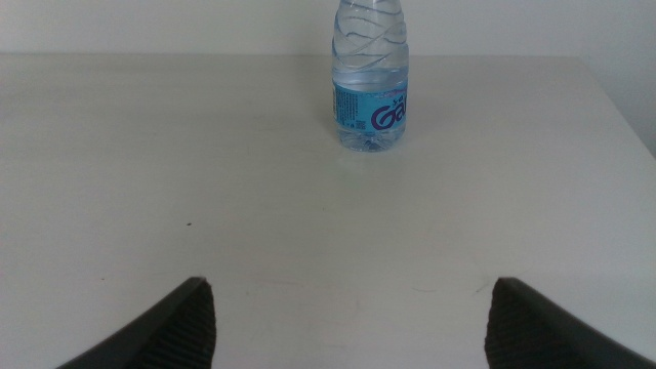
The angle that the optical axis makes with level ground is 37°.
